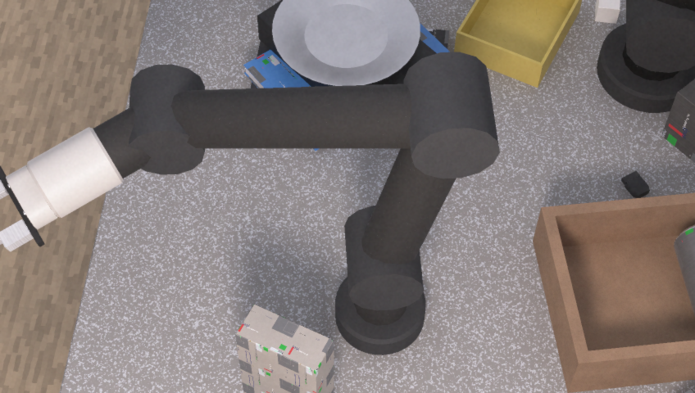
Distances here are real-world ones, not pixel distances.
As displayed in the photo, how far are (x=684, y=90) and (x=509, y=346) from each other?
38.6cm

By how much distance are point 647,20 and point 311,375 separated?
608 millimetres

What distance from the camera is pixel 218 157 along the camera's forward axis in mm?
1585

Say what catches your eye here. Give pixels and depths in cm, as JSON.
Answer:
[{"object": "plate", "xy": [346, 38], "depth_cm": 158.8}, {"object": "cube", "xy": [607, 11], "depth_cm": 169.4}]

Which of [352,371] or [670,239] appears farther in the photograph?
[670,239]

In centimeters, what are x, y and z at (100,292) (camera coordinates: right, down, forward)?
(-28.9, 11.3, 147.8)

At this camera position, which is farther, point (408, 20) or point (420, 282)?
point (408, 20)

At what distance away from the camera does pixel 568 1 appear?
1.711 metres

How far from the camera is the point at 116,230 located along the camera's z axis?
1525 mm

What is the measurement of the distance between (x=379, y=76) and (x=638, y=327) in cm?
42.8

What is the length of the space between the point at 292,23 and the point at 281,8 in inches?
0.97

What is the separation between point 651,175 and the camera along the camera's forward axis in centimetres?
157.6

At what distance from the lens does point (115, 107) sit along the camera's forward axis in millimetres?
2597

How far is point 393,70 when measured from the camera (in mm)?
1543

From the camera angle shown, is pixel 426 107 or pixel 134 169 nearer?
pixel 426 107

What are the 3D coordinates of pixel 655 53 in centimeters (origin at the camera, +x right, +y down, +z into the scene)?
(37.7, -17.5, 154.6)

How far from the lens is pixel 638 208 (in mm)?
1460

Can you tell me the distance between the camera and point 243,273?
149.3cm
